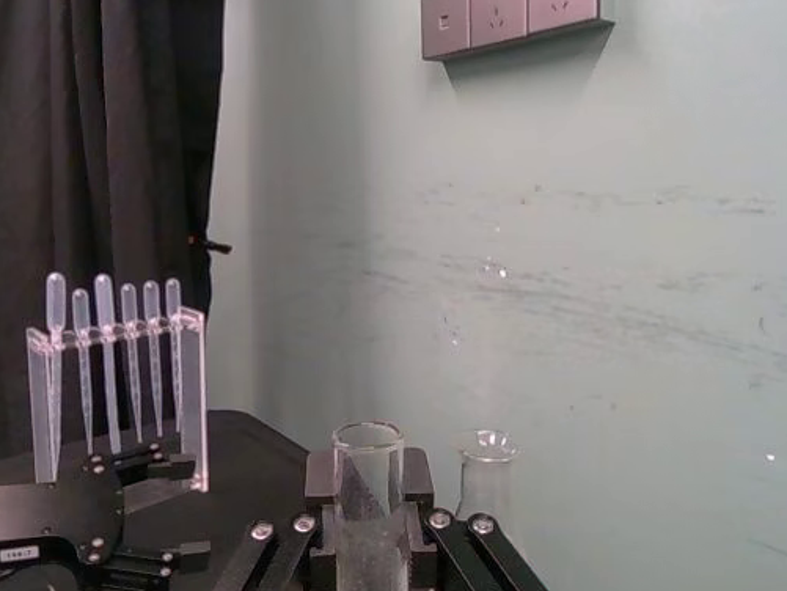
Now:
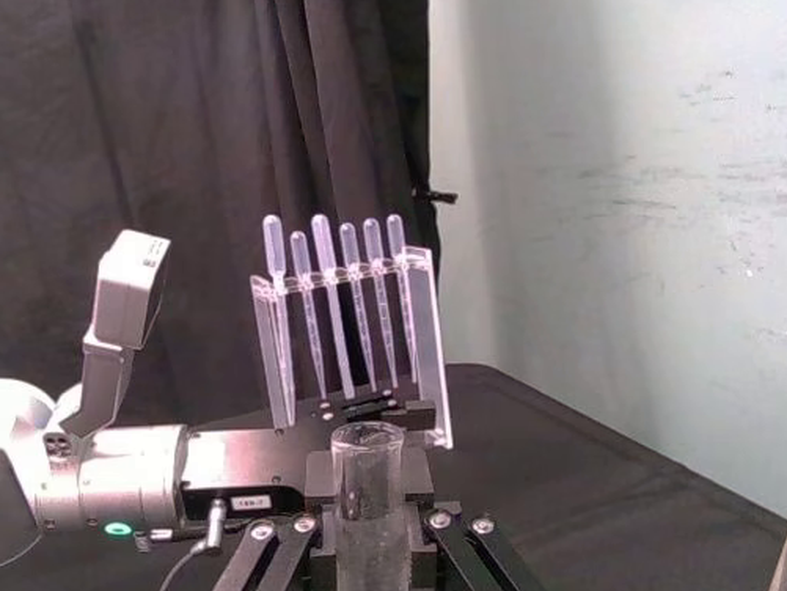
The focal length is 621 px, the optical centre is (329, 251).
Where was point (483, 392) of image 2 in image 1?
[238, 437]
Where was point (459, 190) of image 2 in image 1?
[234, 241]
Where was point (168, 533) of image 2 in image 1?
out of view
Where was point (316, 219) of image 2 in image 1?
[99, 278]
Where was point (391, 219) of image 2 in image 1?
[170, 282]
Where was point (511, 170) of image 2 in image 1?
[282, 230]
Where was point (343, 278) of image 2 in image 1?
[120, 336]
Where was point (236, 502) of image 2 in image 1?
[4, 554]
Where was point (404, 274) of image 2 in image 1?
[177, 333]
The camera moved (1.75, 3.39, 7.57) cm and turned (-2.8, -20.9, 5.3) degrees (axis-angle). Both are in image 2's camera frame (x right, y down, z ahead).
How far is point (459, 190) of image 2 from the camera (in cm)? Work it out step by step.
In image 1: (234, 241)
Lens distortion: small
Without the rotation = (234, 241) rotated by (2.8, 20.9, -5.3) degrees = (461, 208)
Disparity in y = 208 − 190 = 18 px
Pixels from centre = 208 − 251 = -43 px
Depth = (focal length × move down − pixels from centre × move ahead) ÷ disparity = (621 × 3.39 − (-43) × 7.57) ÷ 18 = (2105.19 − (-325.51)) ÷ 18 = 2430.7 ÷ 18 = 135.0 cm
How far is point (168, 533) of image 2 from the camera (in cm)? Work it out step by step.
In image 1: out of view, so can't triangulate
Depth ≈ 35.7 cm
